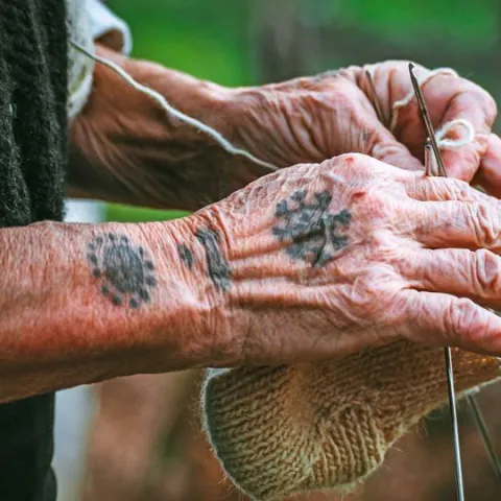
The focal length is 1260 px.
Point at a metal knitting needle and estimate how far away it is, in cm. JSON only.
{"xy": [427, 121], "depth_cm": 52.9}
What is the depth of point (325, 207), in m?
0.51
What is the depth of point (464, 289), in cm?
48.6
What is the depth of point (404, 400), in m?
0.56
